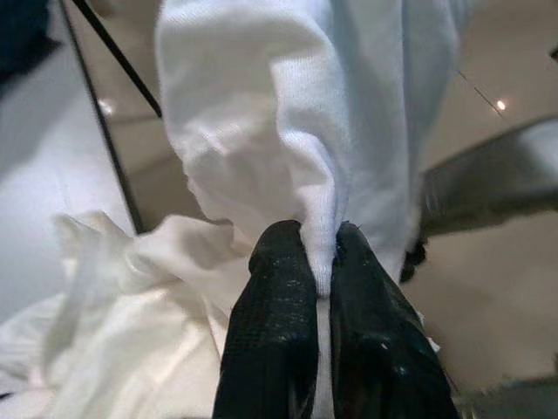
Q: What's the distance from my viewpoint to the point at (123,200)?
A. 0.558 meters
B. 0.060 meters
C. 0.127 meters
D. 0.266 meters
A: D
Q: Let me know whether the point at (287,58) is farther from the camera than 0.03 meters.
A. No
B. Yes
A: B
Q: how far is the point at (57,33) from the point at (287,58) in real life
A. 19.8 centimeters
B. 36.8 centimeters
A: B
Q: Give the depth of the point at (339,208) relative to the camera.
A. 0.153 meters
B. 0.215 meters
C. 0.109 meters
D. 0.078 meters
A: D
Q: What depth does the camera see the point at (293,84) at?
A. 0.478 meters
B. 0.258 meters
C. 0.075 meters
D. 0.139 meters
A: C
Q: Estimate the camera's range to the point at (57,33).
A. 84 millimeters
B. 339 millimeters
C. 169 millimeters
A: B
